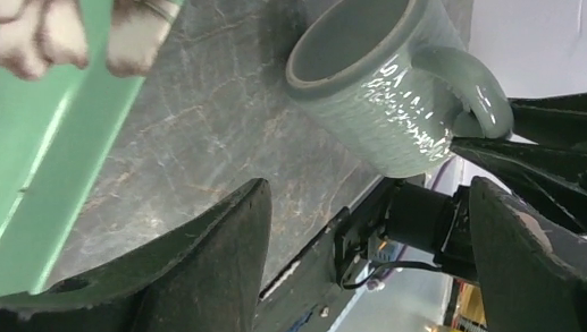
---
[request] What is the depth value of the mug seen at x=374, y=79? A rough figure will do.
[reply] Approx. 23 centimetres.
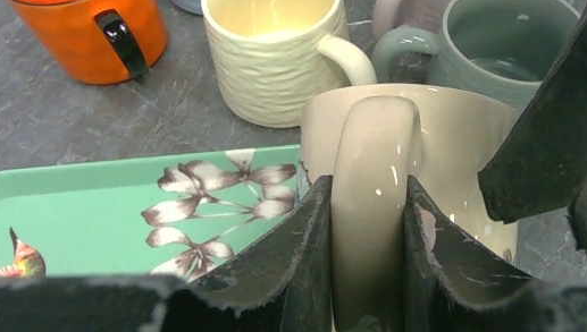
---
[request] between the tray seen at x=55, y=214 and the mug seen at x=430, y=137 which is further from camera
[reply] The tray.
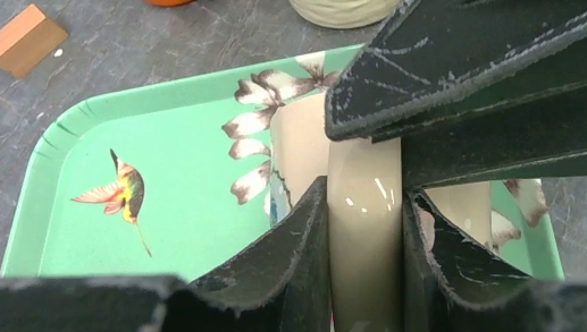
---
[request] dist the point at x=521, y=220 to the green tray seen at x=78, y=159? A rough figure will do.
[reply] Approx. 28 centimetres.
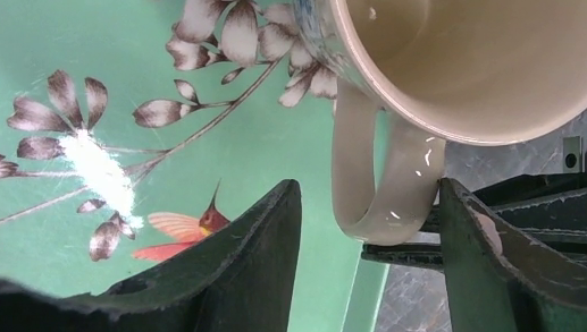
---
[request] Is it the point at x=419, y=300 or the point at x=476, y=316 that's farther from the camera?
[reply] The point at x=419, y=300.
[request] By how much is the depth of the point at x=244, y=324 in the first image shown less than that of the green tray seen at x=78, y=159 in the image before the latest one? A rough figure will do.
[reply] 23 centimetres.
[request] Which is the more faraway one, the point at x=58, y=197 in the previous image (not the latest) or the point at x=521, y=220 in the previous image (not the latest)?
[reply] The point at x=58, y=197 in the previous image (not the latest).
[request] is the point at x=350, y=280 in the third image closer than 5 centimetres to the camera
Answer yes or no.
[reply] No.
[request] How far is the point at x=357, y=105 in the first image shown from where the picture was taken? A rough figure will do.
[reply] Approx. 24 centimetres.
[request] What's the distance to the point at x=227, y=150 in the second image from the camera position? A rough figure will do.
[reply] Approx. 36 centimetres.
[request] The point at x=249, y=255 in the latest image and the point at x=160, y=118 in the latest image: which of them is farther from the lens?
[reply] The point at x=160, y=118 in the latest image.
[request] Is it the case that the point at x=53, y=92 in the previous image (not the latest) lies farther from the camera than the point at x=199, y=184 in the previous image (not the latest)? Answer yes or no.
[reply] Yes.
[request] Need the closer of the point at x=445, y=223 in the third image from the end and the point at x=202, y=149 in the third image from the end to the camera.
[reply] The point at x=445, y=223 in the third image from the end.
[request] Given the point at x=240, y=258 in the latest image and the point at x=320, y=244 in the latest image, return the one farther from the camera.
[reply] The point at x=320, y=244 in the latest image.
